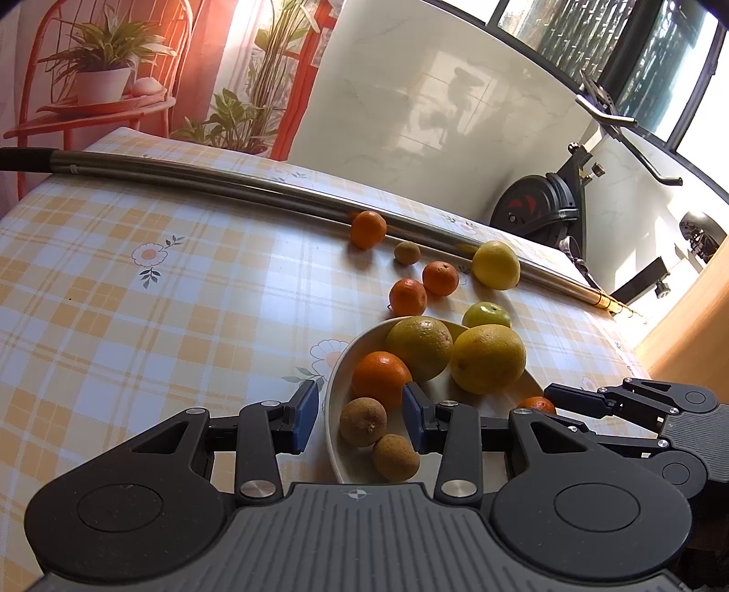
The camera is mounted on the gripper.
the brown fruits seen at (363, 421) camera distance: 18.1 centimetres
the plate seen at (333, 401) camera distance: 18.9 centimetres
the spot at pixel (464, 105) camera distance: 124.4 centimetres
